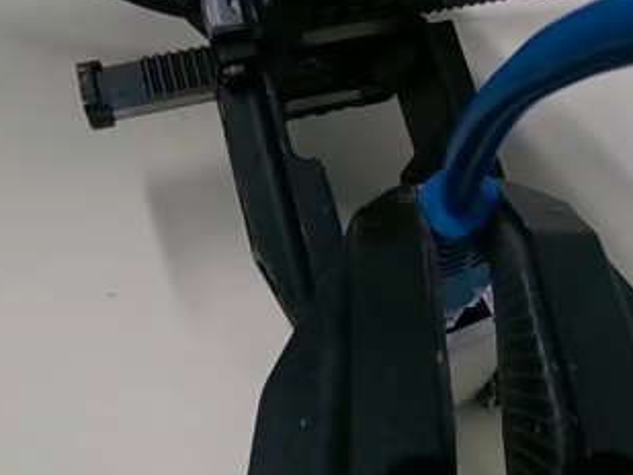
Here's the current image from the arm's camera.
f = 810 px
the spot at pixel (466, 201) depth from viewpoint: 8.7 cm
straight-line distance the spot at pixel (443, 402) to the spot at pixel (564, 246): 2.1 cm
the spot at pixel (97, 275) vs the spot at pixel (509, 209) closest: the spot at pixel (509, 209)
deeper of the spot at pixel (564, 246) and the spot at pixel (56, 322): the spot at pixel (56, 322)
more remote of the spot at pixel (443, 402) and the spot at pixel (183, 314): the spot at pixel (183, 314)
